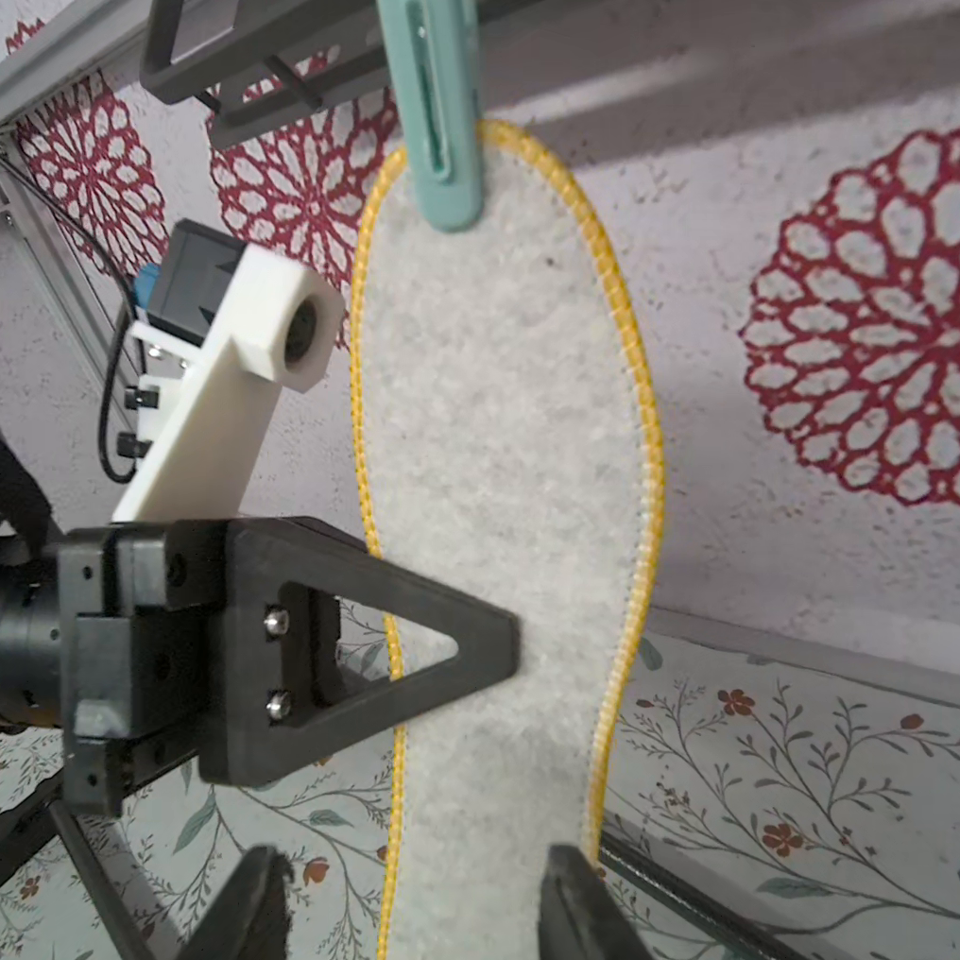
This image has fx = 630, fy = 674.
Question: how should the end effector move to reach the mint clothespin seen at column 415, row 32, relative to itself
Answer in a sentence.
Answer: I'd say 0.1 cm left, 11.0 cm up and 7.1 cm forward.

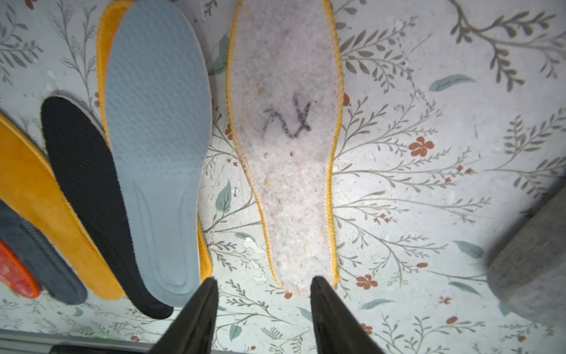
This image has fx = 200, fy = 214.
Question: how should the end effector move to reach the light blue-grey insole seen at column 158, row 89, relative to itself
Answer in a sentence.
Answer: I'd say 7.9 cm left, 7.6 cm up and 9.0 cm forward.

